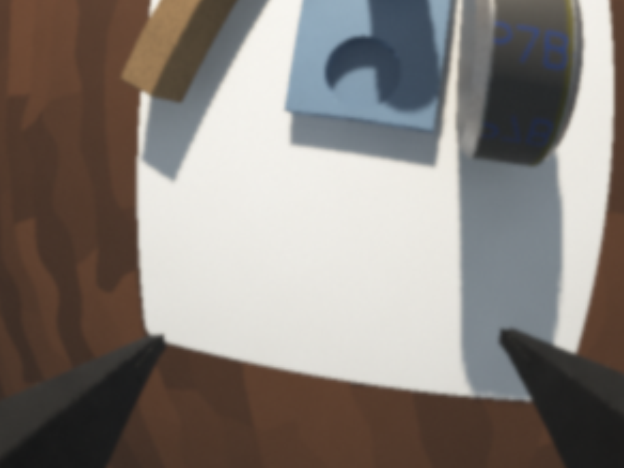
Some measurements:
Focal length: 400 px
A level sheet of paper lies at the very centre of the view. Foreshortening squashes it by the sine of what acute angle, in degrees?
71°
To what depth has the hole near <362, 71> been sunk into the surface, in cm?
1 cm
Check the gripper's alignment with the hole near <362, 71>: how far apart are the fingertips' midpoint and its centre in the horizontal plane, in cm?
10 cm
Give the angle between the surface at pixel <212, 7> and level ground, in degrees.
89°
